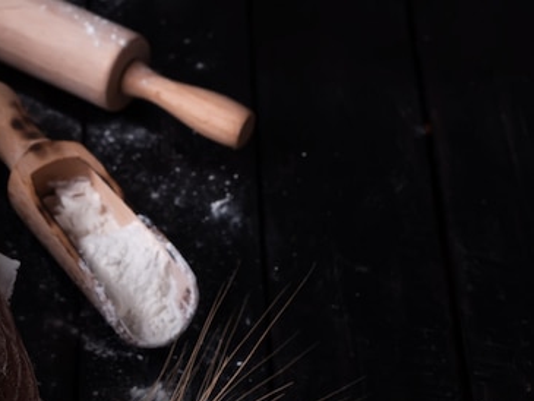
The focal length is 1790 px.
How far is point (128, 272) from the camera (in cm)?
84.3
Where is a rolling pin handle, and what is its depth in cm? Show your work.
Pixel: (192, 106)
Opposite edges: (125, 73), (250, 133)
Apparent span = sqrt((250 - 125)^2 + (133 - 73)^2) = 139 px
True span: about 6.9 cm
Depth = focal length * true span / apparent span = 1790 * 6.9 / 139 = 88.9 cm
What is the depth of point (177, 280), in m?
0.837
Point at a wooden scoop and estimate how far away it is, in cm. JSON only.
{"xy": [108, 218], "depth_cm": 86.0}
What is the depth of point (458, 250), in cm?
89.7
